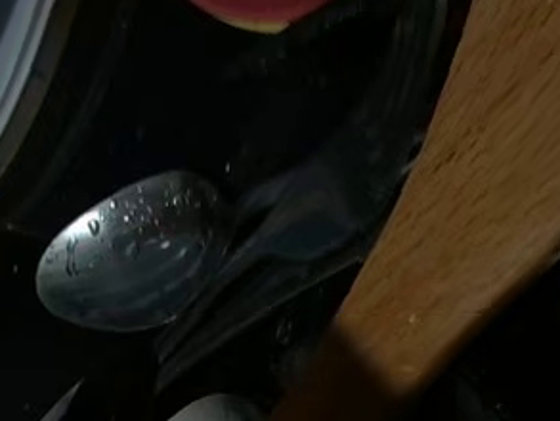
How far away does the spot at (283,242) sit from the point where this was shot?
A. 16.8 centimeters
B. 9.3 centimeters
A.
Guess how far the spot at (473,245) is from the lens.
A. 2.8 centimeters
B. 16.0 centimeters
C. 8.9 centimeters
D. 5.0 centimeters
C.
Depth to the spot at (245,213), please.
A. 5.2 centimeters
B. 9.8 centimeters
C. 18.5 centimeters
C.
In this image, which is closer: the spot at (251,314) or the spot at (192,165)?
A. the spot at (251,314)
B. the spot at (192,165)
A.
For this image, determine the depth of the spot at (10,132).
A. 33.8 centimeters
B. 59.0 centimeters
A.
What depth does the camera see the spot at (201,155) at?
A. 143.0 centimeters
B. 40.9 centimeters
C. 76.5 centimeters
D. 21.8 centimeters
D.
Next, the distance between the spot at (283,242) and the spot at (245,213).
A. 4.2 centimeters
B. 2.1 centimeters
B.
